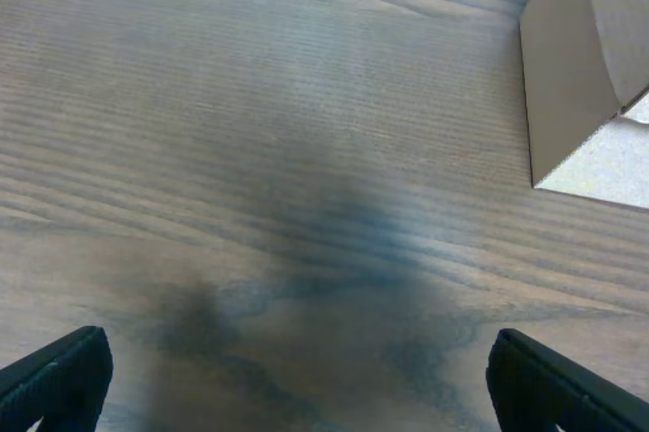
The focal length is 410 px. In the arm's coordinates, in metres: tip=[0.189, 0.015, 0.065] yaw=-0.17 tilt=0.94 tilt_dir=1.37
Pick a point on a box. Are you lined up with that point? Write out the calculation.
Box: at (610, 27)
Going straight down, the gripper lands at: (284, 379)
Gap right in the image ≈ 0.126 m
Gap up in the image ≈ 0.127 m
Image right, in the arm's axes = (cos(yaw), sin(yaw)) = (cos(-0.17), sin(-0.17)) = (0.986, -0.169)
Image up, in the arm's axes = (-sin(yaw), cos(yaw)) = (0.169, 0.986)
Move = gap right × image right + gap up × image up = 0.126 × (0.986, -0.169) + 0.127 × (0.169, 0.986) = (0.146, 0.104) m
New position = tip + move = (0.189, 0.015) + (0.146, 0.104) = (0.335, 0.119) m
Length of the move = √(0.146² + 0.104²) = 0.179 m
Lined up (within 0.02 m)? 0.179 ≥ 0.02, so no
